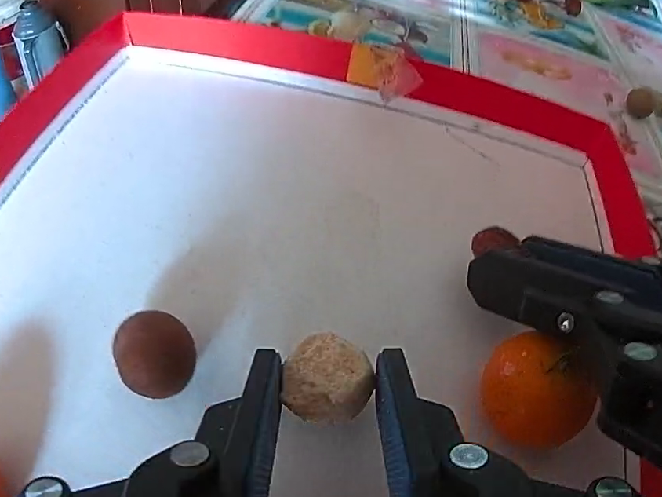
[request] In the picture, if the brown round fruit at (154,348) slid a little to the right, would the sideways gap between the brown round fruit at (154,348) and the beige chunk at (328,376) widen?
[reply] No
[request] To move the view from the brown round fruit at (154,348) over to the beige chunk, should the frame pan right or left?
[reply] Right
